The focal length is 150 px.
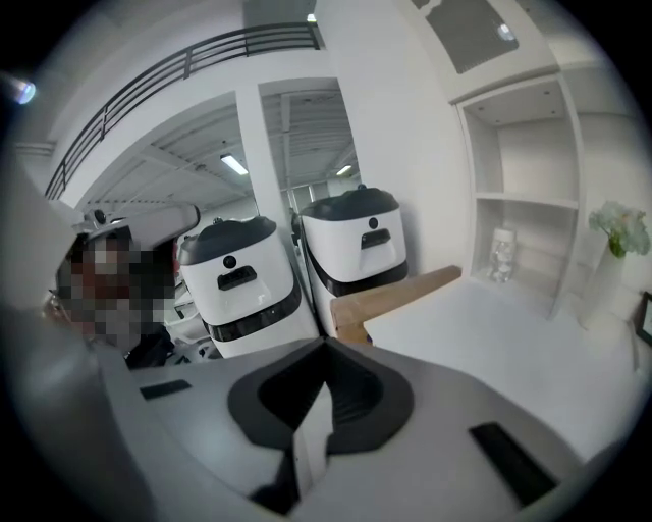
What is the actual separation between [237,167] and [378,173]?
276.2 cm

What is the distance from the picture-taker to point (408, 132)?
0.622 meters

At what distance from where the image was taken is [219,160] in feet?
7.436

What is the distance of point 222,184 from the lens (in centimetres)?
334.2

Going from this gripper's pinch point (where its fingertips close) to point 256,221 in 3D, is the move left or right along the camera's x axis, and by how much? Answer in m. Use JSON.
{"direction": "left", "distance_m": 0.317}

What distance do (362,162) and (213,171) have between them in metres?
3.342

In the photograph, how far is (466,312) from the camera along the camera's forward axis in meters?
0.278

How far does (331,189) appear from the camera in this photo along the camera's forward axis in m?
5.831

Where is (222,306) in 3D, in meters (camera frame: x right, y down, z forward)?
(-0.461, 0.192, 0.581)

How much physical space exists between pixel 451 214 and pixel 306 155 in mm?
4050

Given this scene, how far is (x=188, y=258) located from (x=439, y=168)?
1.160m

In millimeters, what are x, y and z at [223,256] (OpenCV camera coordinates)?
(-418, -25, 546)

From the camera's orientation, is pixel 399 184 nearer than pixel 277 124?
Yes

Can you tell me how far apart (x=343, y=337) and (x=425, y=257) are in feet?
2.287

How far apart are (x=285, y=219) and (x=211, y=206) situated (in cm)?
535.4

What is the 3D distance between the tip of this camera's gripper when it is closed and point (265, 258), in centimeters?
60.7

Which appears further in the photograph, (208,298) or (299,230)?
(299,230)

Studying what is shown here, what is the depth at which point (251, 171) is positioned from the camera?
109.7 centimetres

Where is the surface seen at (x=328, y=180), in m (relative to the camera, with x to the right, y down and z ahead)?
(0.014, -3.276, 5.740)

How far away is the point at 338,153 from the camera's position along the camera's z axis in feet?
12.438

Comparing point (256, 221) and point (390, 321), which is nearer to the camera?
point (390, 321)

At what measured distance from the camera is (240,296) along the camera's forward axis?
62.2cm

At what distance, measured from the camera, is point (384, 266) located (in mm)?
740

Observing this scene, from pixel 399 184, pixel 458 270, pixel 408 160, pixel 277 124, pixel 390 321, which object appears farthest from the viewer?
pixel 277 124

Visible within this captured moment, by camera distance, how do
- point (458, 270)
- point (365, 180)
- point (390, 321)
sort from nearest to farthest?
point (390, 321), point (458, 270), point (365, 180)

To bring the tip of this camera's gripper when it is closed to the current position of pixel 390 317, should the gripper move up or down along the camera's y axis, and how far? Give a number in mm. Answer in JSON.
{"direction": "down", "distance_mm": 78}

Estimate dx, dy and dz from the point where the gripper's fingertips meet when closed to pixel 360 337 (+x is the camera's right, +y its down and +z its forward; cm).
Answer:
(11.4, 20.1, 37.4)
